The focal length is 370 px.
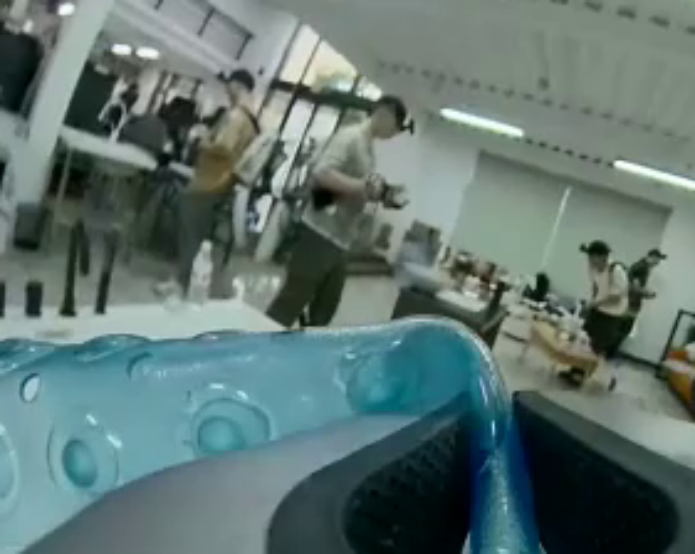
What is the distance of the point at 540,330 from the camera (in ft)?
10.567

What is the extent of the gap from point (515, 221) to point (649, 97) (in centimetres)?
249.8

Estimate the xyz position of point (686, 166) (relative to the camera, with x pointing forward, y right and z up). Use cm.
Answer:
(287.7, 367.7, 114.7)

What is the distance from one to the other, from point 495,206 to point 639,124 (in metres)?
2.241

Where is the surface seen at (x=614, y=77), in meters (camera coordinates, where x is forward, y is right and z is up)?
(2.448, 2.296, 1.789)

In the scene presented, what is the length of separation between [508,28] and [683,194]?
11.363 feet

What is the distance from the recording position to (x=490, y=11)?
7.231ft

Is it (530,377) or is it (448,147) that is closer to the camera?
(530,377)

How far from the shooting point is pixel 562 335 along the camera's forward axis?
312.7 centimetres

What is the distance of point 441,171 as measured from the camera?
5.212 m

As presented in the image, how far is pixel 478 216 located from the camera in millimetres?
5009

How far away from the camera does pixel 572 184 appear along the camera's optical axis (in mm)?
4234

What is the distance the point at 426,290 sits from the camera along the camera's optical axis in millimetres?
1975

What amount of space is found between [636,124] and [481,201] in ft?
7.801

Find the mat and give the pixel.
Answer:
(134,406)

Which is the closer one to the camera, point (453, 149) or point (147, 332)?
point (147, 332)

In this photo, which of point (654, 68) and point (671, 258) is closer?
point (654, 68)

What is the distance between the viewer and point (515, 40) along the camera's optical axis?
2.697 metres
